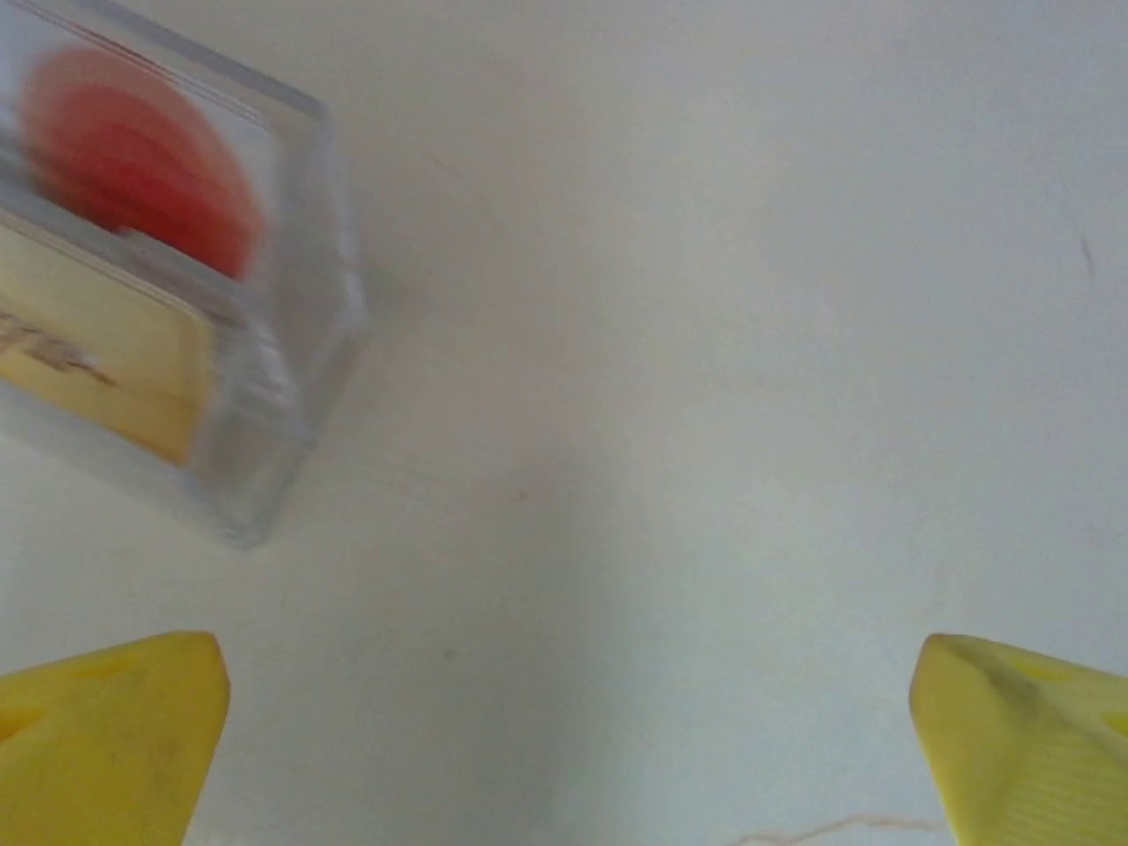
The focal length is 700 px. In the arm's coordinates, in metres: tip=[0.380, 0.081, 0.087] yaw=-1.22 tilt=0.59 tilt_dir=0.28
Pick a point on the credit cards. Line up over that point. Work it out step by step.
Credit cards: at (97, 344)
Where the gripper would land: (554, 601)
Error right in the picture ≈ -0.091 m
Error up in the picture ≈ 0.052 m
Picture right, in the arm's axes = (cos(yaw), sin(yaw)) = (cos(-1.22), sin(-1.22)) = (0.344, -0.939)
Picture up, in the arm's axes = (-sin(yaw), cos(yaw)) = (0.939, 0.344)
Move = error right × picture right + error up × picture up = -0.091 × (0.344, -0.939) + 0.052 × (0.939, 0.344) = (0.018, 0.103) m
Target = tip + move = (0.380, 0.081) + (0.018, 0.103) = (0.398, 0.184) m
Length of the move = √(0.018² + 0.103²) = 0.105 m
Already lined up (within 0.02 m)? 0.105 ≥ 0.02, so no
